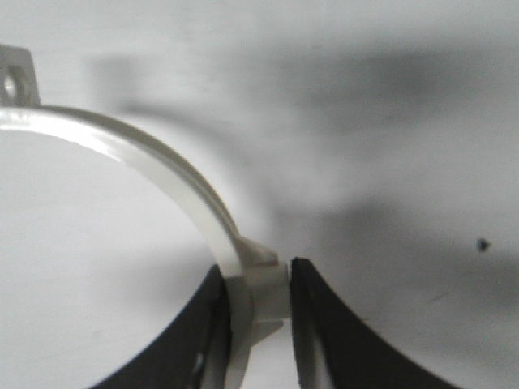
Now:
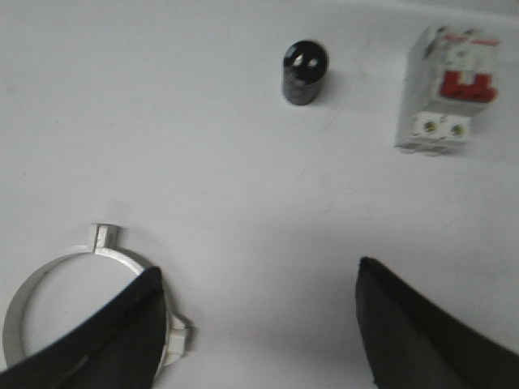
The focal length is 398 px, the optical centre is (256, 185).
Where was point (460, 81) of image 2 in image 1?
out of view
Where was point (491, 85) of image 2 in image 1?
out of view
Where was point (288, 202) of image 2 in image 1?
out of view
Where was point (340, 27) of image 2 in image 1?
out of view
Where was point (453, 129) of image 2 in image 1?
out of view
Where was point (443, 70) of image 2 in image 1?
out of view
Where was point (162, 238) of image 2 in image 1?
out of view
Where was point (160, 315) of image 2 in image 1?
on the gripper
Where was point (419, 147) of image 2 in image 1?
out of view
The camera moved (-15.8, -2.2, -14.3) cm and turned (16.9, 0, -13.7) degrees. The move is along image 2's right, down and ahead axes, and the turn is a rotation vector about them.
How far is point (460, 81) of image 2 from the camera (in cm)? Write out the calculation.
Match in image 1: out of view, so can't triangulate
Depth by eye ~ 23.5 cm
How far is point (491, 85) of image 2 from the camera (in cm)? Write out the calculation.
Match in image 1: out of view, so can't triangulate
Depth by eye ~ 23.4 cm
